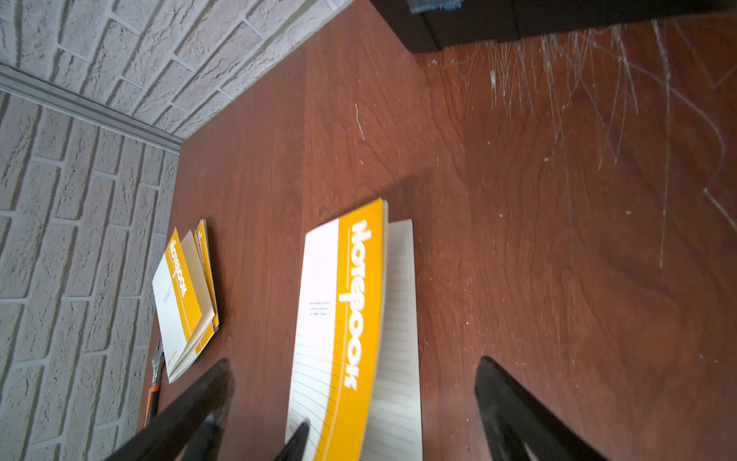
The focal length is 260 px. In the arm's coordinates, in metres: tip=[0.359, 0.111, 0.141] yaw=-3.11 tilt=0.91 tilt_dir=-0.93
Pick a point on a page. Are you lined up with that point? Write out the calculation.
Page: pixel (399, 320)
Where the gripper would land if lowered straight down: (462, 334)
Error right in the picture ≈ -0.054 m
Error up in the picture ≈ 0.007 m
Picture right, in the arm's axes = (cos(yaw), sin(yaw)) = (cos(-3.11), sin(-3.11)) = (-1.000, -0.032)
Picture up, in the arm's axes = (-sin(yaw), cos(yaw)) = (0.032, -1.000)
Move = error right × picture right + error up × picture up = -0.054 × (-1.000, -0.032) + 0.007 × (0.032, -1.000) = (0.054, -0.005) m
New position = tip + move = (0.359, 0.111) + (0.054, -0.005) = (0.413, 0.106) m
Length of the move = √(0.054² + (-0.005)²) = 0.054 m
Lined up (within 0.02 m)? 0.054 ≥ 0.02, so no
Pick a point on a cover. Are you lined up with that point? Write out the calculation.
Cover: pixel (342, 320)
Where the gripper would land if lowered straight down: (462, 334)
Error right in the picture ≈ -0.101 m
Error up in the picture ≈ 0.005 m
Picture right, in the arm's axes = (cos(yaw), sin(yaw)) = (cos(-3.11), sin(-3.11)) = (-1.000, -0.032)
Picture up, in the arm's axes = (-sin(yaw), cos(yaw)) = (0.032, -1.000)
Move = error right × picture right + error up × picture up = -0.101 × (-1.000, -0.032) + 0.005 × (0.032, -1.000) = (0.101, -0.002) m
New position = tip + move = (0.359, 0.111) + (0.101, -0.002) = (0.460, 0.109) m
Length of the move = √(0.101² + (-0.002)²) = 0.101 m
Lined up (within 0.02 m)? 0.101 ≥ 0.02, so no
